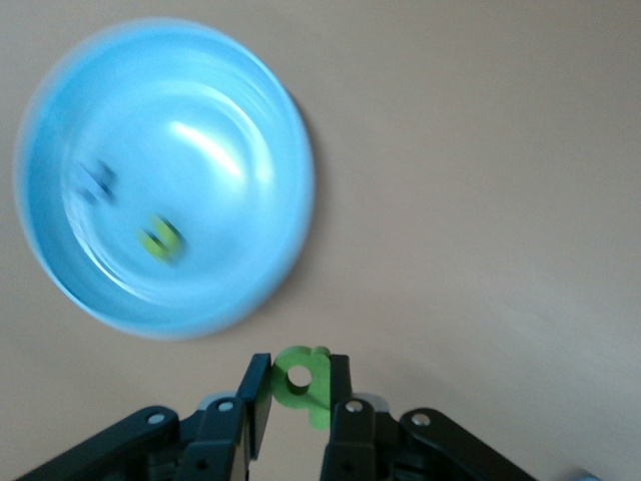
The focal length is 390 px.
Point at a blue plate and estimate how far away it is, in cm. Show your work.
Pixel: (165, 170)
Opposite edges: (59, 285), (271, 73)
Size in the image = √((271 - 59)² + (285 - 73)²) = 300 px
Actual size ≈ 19.7 cm
Depth = focal length × actual size / size in the image = 390 × 19.7 / 300 = 25.6 cm
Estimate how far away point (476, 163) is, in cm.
24.8
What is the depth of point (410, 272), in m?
0.254
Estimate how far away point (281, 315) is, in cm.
26.5
